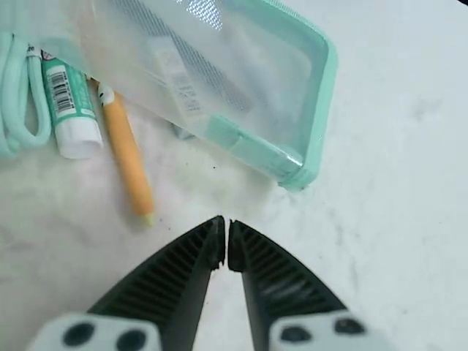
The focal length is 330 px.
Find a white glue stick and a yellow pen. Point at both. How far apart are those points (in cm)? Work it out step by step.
White glue stick: at (69, 109), depth: about 15.2 cm
Yellow pen: at (128, 161), depth: about 16.3 cm
Gap across the image: about 3.3 cm
Depth gap = 16.3 - 15.2 = 1.1 cm
Straight-line distance = sqrt(gap across the image^2 + depth gap^2) = sqrt(3.3^2 + 1.1^2) = 3.5 cm
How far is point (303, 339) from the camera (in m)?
0.072
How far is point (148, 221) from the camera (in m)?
0.160
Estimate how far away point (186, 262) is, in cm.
10.4
